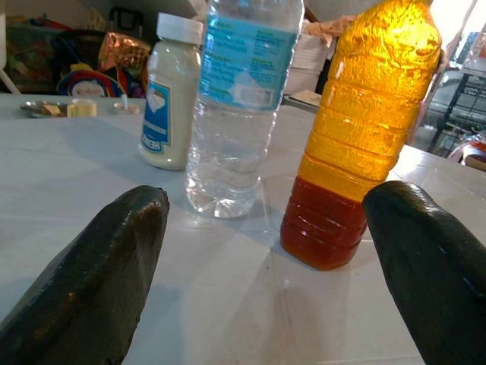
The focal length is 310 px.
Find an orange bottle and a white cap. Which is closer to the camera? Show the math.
Orange bottle: at (383, 65), depth ≈ 16.5 cm
White cap: at (176, 28), depth ≈ 25.7 cm
Compare the depths: 16.5 < 25.7
Answer: orange bottle
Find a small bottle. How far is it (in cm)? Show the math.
Position in the image: (175, 61)
Edges: (159, 166), (180, 17)
Apparent size = √((180 − 159)² + (166 − 17)²) = 150 px
Actual size ≈ 13.2 cm
Depth = focal length × actual size / apparent size = 310 × 13.2 / 150 = 27.3 cm
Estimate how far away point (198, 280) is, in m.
0.184
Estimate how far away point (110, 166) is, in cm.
28.8
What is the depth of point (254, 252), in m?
0.221
